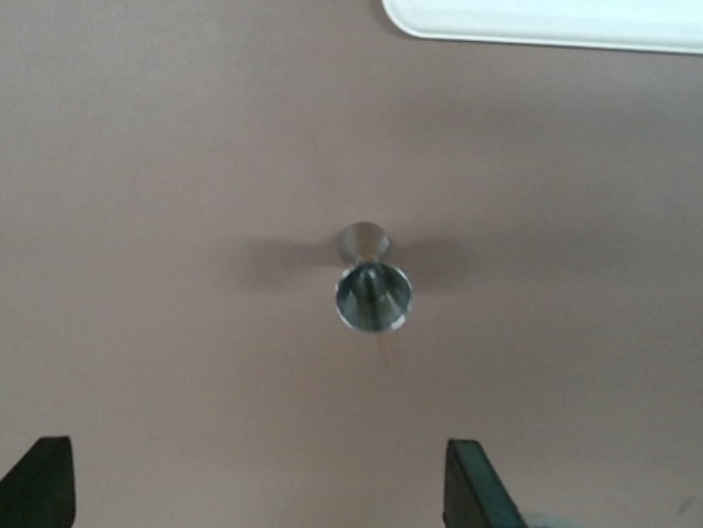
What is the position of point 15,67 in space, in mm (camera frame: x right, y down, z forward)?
(-251, -147, 446)

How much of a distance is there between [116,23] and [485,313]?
364mm

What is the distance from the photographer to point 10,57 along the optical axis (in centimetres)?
44.4

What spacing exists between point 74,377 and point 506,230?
0.378 meters

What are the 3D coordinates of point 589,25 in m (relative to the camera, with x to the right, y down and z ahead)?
(0.171, -0.173, 0.463)

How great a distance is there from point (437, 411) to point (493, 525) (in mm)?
444

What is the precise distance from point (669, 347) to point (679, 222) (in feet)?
0.353

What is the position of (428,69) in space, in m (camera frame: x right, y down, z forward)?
(0.056, -0.144, 0.467)

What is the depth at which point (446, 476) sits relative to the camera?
0.163 metres

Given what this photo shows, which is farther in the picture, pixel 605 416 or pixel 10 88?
pixel 605 416

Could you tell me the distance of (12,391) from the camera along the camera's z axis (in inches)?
20.62

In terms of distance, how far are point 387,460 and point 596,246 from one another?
0.824ft

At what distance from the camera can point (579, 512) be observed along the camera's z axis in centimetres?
59.2

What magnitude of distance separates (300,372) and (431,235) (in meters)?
0.158

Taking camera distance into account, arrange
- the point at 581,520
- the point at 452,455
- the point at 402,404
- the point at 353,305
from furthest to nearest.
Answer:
the point at 581,520, the point at 402,404, the point at 353,305, the point at 452,455

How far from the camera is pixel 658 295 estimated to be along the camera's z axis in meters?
0.533

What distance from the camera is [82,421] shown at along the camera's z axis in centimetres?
53.6

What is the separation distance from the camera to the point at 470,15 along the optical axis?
17.92 inches

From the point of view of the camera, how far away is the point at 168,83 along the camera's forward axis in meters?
0.457

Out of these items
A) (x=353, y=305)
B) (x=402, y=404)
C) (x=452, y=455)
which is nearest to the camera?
(x=452, y=455)

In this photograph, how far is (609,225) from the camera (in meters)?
0.513

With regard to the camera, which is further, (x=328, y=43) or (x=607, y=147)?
(x=607, y=147)

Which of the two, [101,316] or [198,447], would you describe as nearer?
[101,316]
